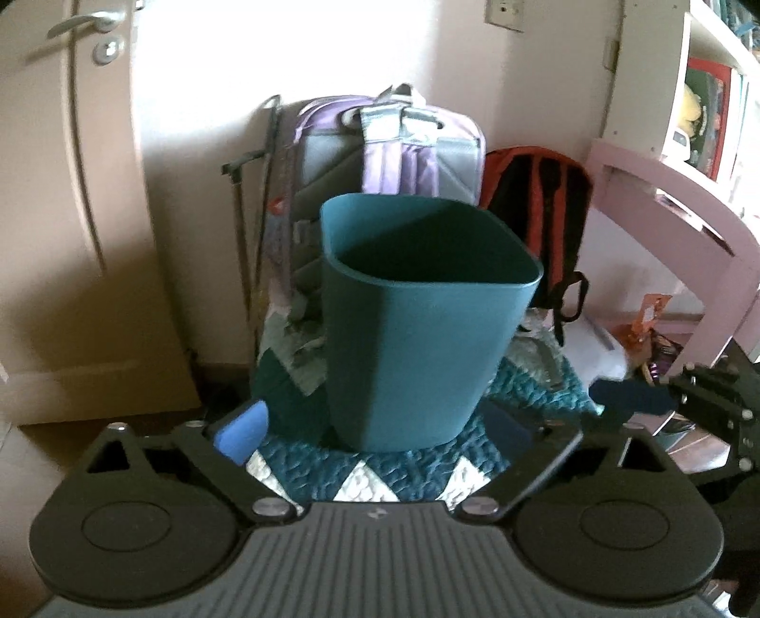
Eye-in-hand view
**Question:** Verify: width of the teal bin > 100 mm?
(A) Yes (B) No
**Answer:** (A) Yes

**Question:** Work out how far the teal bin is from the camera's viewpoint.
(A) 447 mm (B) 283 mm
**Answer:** (B) 283 mm

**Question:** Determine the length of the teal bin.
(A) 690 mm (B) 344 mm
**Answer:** (B) 344 mm

